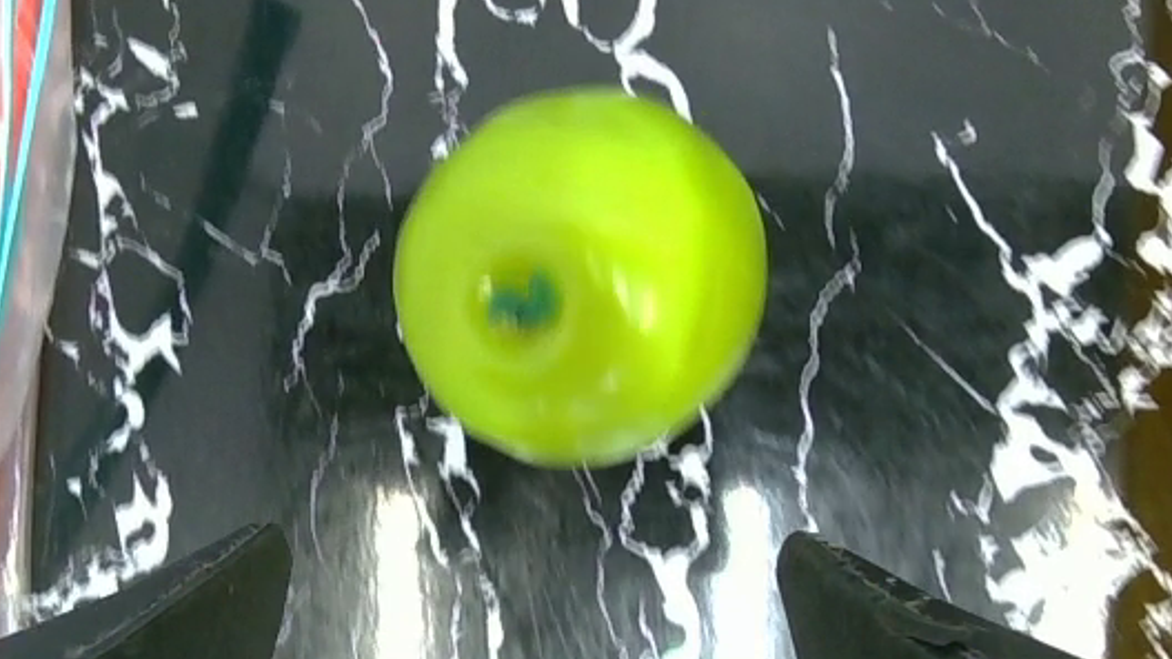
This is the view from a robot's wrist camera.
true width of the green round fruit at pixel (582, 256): 0.077 metres.
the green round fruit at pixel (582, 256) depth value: 0.156 metres.
